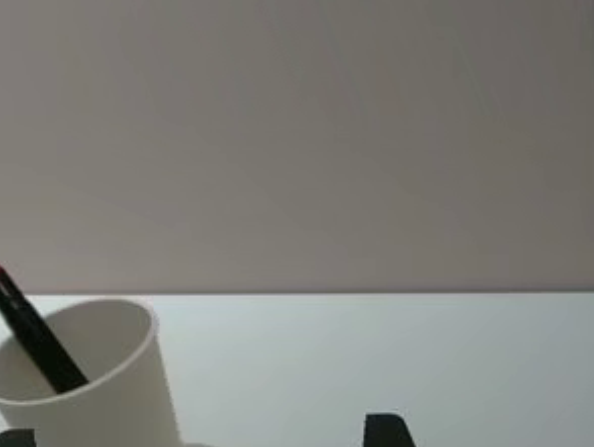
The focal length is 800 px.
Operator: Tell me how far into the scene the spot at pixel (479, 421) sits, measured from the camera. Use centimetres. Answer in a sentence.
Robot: Its depth is about 43.8 cm.
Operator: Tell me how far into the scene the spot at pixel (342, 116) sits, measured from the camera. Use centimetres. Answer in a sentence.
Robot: Its depth is about 51.5 cm.
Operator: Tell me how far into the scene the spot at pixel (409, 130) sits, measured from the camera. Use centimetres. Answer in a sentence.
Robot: Its depth is about 50.7 cm.
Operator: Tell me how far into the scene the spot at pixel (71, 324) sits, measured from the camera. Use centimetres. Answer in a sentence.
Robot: Its depth is about 40.4 cm.
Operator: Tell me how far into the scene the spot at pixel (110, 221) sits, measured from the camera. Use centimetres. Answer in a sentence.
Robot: Its depth is about 62.0 cm.
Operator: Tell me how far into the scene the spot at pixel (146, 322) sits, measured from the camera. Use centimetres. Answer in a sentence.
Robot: Its depth is about 38.6 cm.
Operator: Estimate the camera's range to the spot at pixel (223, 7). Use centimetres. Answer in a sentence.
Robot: The depth is 50.0 cm.
